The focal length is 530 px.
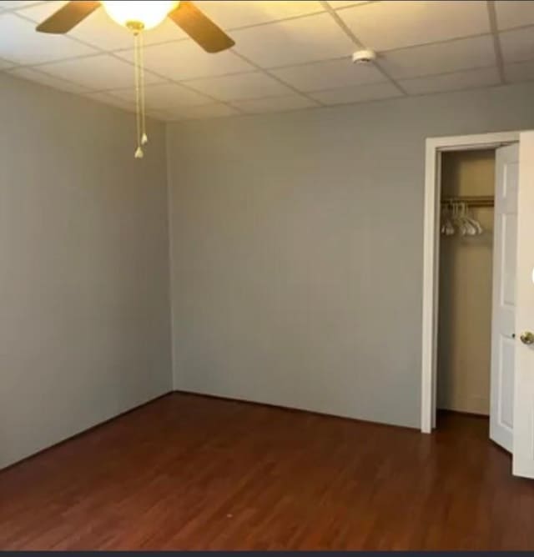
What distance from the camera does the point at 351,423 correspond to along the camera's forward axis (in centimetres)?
430

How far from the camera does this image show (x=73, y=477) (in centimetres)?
339

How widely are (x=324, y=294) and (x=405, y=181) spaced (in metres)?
1.11

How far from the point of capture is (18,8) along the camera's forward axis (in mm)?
2350

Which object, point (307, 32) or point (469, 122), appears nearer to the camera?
point (307, 32)

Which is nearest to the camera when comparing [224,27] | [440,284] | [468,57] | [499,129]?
[224,27]

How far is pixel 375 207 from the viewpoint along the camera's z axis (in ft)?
13.5

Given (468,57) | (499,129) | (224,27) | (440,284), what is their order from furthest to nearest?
(440,284) > (499,129) > (468,57) > (224,27)

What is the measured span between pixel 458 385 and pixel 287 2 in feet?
11.3

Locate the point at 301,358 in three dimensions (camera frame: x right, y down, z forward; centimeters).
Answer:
(30, 69, 452)

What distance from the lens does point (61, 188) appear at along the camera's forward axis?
3.79 meters

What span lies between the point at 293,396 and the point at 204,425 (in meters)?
0.81

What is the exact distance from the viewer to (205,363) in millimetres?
4988

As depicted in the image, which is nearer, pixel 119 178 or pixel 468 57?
pixel 468 57

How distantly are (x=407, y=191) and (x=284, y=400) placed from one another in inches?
80.9

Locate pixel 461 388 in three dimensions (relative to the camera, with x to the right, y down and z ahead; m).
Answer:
(1.65, 0.93, 4.50)

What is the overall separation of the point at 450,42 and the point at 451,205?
173 cm

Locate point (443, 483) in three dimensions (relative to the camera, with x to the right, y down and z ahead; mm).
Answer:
(1092, 1267, 3275)

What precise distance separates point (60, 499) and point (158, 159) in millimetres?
2935

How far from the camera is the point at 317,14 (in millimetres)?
2408

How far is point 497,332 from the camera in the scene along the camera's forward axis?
12.5 feet

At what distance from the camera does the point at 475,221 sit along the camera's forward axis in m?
4.27
